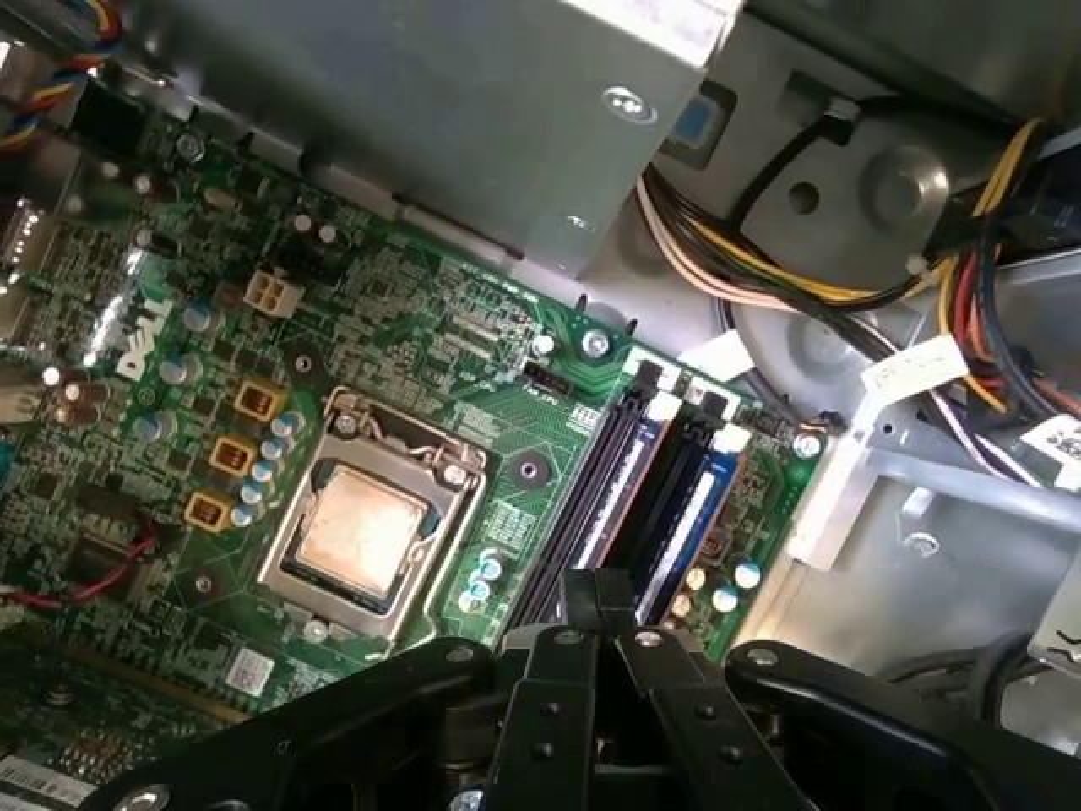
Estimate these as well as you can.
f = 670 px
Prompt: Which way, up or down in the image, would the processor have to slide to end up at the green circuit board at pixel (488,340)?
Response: up

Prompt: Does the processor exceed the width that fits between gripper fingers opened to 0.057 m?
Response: no

